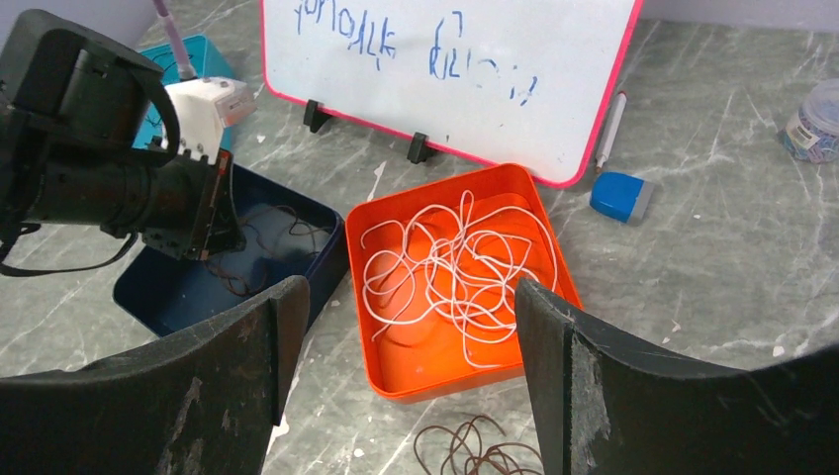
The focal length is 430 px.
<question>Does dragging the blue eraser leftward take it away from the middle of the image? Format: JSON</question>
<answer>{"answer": "no"}</answer>
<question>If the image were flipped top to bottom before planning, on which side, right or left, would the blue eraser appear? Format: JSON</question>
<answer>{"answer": "right"}</answer>
